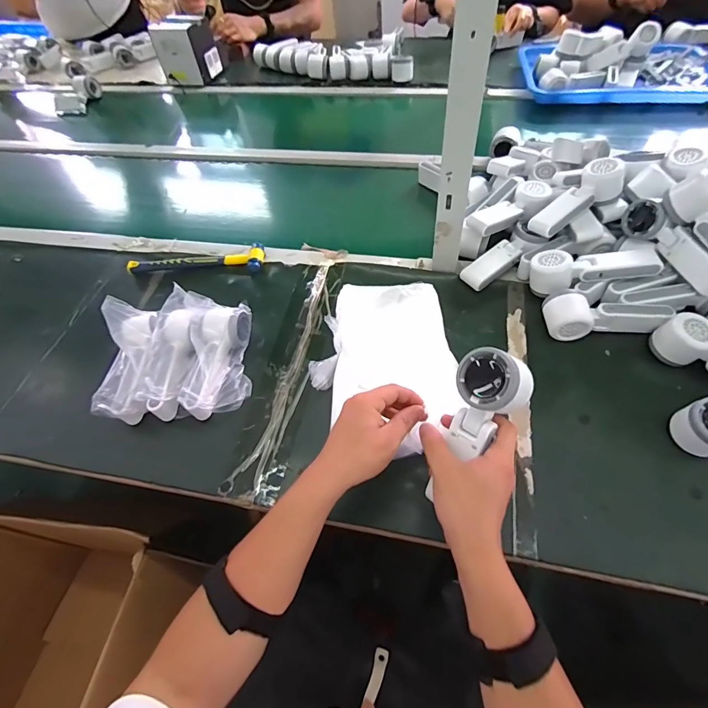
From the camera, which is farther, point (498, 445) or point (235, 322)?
point (235, 322)

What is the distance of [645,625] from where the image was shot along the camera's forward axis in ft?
3.264

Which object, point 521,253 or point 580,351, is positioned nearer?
point 580,351

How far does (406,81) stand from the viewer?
110.2cm

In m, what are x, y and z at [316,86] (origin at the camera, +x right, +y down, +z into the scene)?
(-0.110, -0.777, 1.132)

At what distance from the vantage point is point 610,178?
595mm

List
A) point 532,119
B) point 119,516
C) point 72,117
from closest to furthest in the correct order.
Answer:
point 532,119 < point 72,117 < point 119,516

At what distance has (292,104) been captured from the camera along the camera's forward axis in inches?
65.89

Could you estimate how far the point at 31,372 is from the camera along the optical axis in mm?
622

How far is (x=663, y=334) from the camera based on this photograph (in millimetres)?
527

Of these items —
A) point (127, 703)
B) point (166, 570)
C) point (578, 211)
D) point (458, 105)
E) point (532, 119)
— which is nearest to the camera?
point (127, 703)

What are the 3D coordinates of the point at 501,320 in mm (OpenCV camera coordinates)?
(225, -51, 597)

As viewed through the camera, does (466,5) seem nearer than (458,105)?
Yes

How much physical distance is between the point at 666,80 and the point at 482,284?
35.49 inches

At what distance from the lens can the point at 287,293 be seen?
0.667 meters

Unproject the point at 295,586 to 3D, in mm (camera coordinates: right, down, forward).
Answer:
(-54, 217, 378)

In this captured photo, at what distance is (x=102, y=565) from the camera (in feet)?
3.708

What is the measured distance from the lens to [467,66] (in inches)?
16.02

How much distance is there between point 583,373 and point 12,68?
6.442 ft

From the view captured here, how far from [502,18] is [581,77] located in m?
0.373

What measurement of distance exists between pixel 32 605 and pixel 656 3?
7.590 ft

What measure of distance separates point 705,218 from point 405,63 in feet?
2.924

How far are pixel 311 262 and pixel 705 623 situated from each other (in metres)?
1.320
